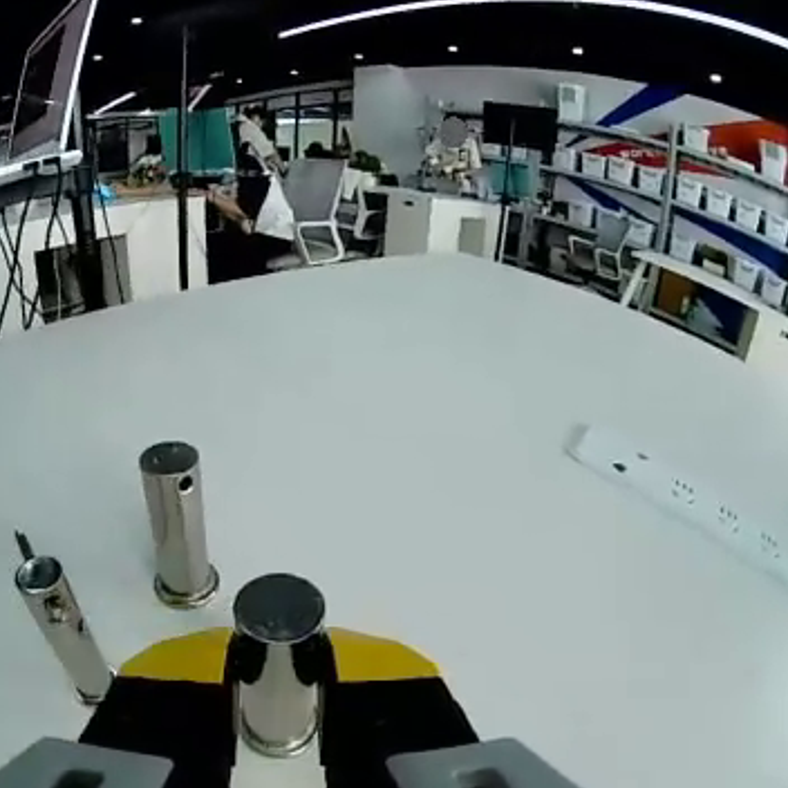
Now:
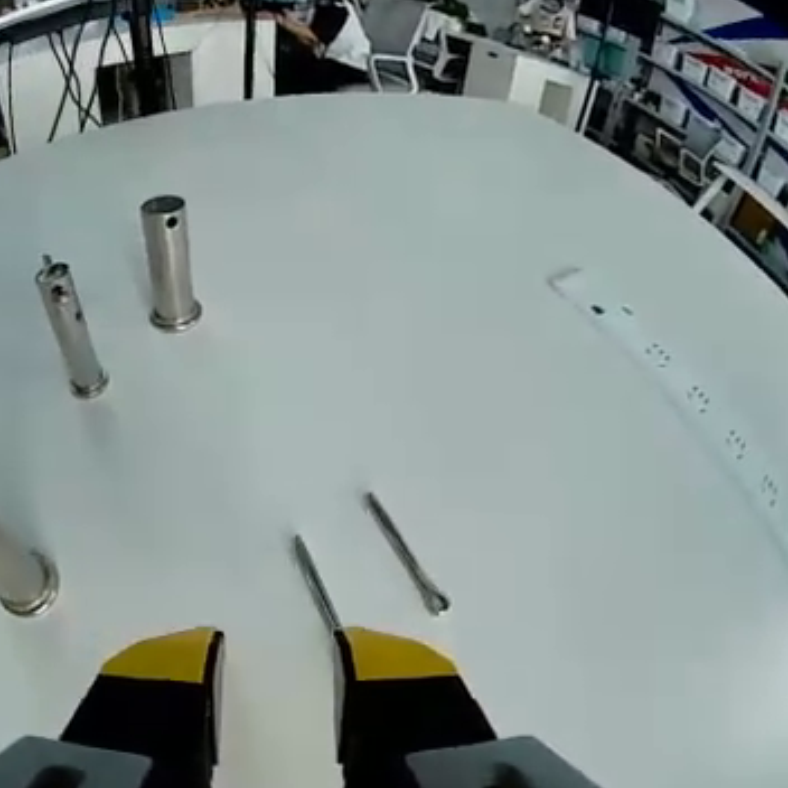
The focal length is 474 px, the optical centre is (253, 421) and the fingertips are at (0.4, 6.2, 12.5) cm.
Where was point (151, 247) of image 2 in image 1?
[155, 508]
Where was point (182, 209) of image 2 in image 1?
[195, 463]
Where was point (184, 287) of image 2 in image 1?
[199, 551]
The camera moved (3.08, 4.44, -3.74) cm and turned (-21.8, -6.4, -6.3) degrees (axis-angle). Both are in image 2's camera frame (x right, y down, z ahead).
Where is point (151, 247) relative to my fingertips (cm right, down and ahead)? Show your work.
In image 1: (155, 508)
Lens distortion: too large to triangulate
Depth ≈ 19.8 cm
Right of the camera ≈ -4.6 cm
Down from the camera ≈ -7.8 cm
From the fingertips = (right, down, depth) − fingertips = (-4.6, -7.8, 19.8) − (0.4, 6.2, 12.5) = (-5.0, -14.0, 7.3) cm
Would closing now pinch that exact spot? no
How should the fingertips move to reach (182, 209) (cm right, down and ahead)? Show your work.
In image 1: (195, 463)
Lens distortion: too large to triangulate
Depth ≈ 18.5 cm
Right of the camera ≈ -3.0 cm
Down from the camera ≈ -9.0 cm
From the fingertips = (right, down, depth) − fingertips = (-3.0, -9.0, 18.5) − (0.4, 6.2, 12.5) = (-3.4, -15.2, 6.0) cm
Would closing now pinch that exact spot? no
